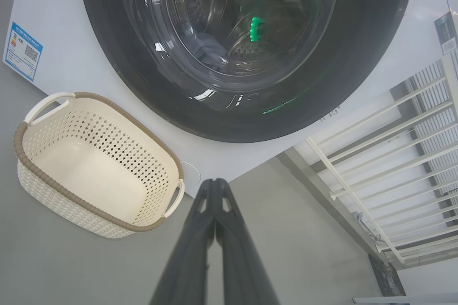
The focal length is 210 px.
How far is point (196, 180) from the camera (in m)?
0.572
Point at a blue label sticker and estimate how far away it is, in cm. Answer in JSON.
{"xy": [23, 53], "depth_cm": 39.5}
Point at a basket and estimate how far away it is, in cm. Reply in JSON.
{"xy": [100, 172], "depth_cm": 48.7}
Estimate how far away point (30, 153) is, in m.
0.342
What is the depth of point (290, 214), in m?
1.124
